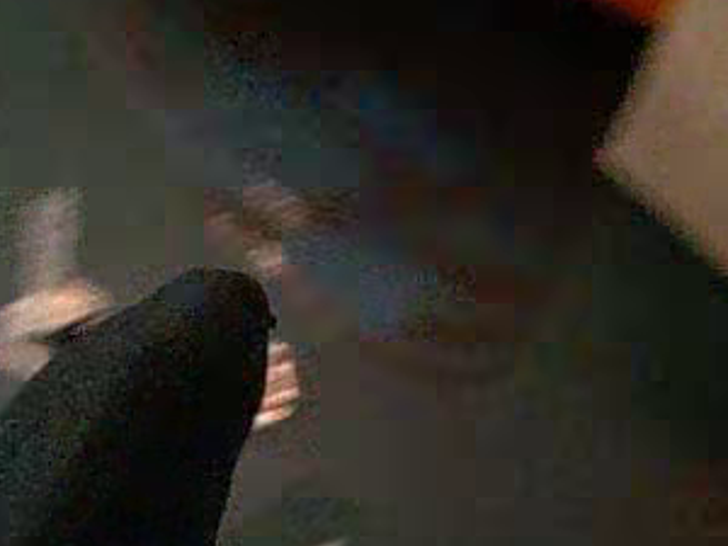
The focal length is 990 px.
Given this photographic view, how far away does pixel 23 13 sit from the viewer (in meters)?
0.269

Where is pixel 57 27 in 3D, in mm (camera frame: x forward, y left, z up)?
(266, 79, 64)

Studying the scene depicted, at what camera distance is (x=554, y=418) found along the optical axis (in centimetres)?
22.1

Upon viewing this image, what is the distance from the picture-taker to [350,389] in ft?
0.743

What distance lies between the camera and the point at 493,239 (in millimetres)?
237

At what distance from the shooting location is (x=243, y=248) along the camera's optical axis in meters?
0.240

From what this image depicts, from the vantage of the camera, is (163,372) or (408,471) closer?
(163,372)

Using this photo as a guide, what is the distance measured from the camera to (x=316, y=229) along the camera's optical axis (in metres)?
0.241

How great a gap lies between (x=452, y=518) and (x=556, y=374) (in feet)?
0.131

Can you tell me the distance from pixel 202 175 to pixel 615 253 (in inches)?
4.06

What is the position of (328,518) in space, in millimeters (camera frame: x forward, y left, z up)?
(216, 7, -52)

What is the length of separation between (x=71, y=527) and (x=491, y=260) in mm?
175

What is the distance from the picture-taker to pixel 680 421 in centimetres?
21.8

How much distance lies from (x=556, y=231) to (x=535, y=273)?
0.040ft

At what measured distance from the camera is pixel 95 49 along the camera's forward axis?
263 millimetres

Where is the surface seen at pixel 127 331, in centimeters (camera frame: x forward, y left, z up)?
(8.6, 1.9, -0.5)

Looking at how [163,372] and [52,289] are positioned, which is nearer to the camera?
[163,372]

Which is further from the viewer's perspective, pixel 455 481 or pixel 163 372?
pixel 455 481

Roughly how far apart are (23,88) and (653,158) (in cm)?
15.9

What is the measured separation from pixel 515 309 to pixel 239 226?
69mm

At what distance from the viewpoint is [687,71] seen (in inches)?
7.51
